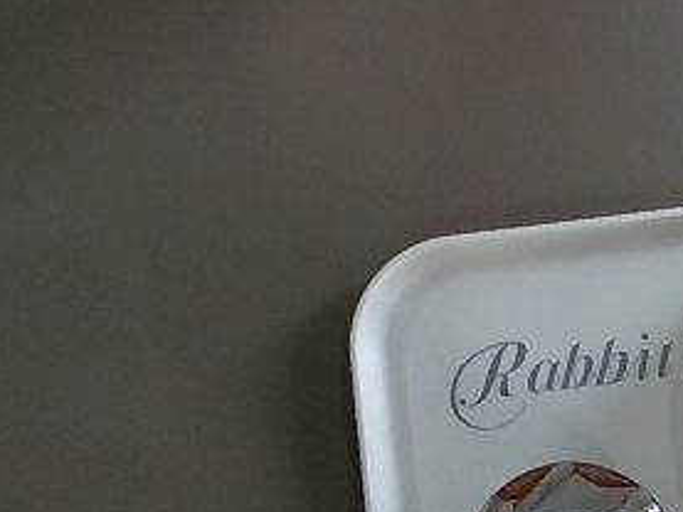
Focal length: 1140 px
(1) What's the distance to the spot at pixel (299,3) from the camera position?
Solution: 0.399 meters
(2) How far is the spot at pixel (560,294) from me, looking through this camera?
Solution: 0.369 meters
(3) Along the viewing direction, how far away is the spot at pixel (664,257)?
Solution: 0.364 meters
(4) What's the depth to the spot at pixel (3,210)?
Solution: 0.408 meters
(5) what is distance of the spot at pixel (405,43) to the camera
Solution: 0.390 meters
(6) How far away does the spot at pixel (343,84) sit from the point where this was shot?
Solution: 0.392 meters
